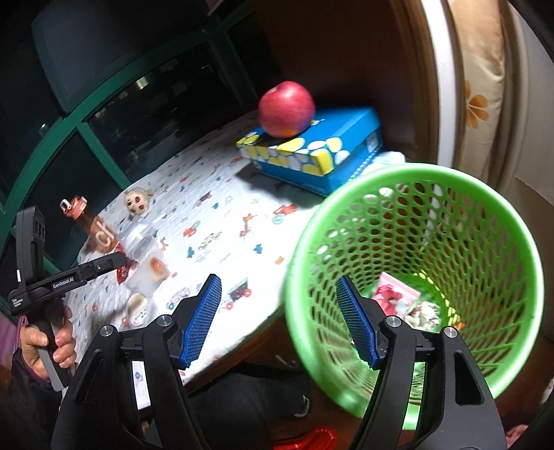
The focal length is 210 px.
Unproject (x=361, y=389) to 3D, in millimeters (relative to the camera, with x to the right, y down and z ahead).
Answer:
(62, 124, 114)

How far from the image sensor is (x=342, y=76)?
11.20 inches

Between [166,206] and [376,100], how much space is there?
0.562 metres

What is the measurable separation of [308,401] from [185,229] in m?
0.624

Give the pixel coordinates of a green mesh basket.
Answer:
[415,277]

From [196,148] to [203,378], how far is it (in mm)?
743

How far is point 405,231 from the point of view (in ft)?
0.929

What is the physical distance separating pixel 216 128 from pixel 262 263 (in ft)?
2.404

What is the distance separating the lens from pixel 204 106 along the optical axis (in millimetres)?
736

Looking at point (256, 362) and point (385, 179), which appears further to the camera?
point (256, 362)

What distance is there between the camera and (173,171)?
720 mm

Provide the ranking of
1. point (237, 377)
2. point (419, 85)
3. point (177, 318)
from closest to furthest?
point (177, 318), point (419, 85), point (237, 377)

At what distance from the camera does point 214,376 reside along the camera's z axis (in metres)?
0.224

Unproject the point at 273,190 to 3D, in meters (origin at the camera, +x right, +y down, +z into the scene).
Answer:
(-0.011, -0.059, 0.383)

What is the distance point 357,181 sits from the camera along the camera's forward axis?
0.750 ft

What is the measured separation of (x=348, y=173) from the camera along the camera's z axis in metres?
0.293

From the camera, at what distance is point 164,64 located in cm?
55.1

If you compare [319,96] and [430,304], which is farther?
[319,96]
